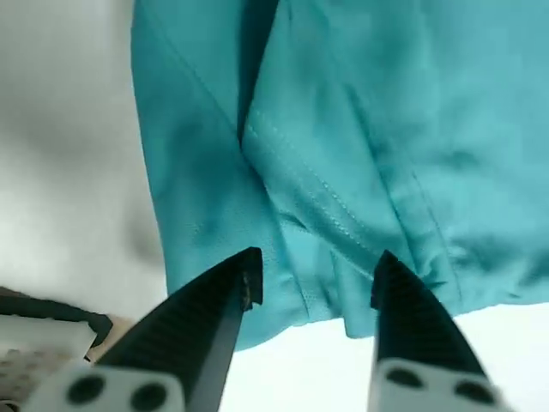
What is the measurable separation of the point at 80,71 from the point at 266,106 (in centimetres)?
6.7

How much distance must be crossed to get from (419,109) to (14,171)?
0.517ft

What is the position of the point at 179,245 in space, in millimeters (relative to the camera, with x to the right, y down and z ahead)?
(-35, 17, 151)

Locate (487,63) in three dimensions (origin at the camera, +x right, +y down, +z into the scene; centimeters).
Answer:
(7.6, -4.8, 13.6)

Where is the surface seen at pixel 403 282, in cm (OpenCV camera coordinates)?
(3.9, 2.4, 11.3)

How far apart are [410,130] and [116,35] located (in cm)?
11.0

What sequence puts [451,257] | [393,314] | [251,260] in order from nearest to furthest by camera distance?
[393,314], [251,260], [451,257]

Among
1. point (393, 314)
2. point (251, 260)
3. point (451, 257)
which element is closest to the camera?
point (393, 314)

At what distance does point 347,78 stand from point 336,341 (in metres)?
0.12

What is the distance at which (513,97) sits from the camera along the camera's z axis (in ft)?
0.46

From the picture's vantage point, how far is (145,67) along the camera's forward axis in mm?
135

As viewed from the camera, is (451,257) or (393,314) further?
(451,257)

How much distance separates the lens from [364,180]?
0.482 feet

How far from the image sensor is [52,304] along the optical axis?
180 mm

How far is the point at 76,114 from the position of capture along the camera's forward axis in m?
0.14

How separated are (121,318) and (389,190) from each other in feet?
0.44

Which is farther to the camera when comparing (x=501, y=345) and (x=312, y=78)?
(x=501, y=345)

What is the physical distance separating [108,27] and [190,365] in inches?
4.41

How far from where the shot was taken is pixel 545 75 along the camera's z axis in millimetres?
137

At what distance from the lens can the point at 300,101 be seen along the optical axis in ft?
0.45

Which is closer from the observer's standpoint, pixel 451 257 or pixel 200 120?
pixel 200 120

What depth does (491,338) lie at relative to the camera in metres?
0.19

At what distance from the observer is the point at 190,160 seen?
5.51 inches
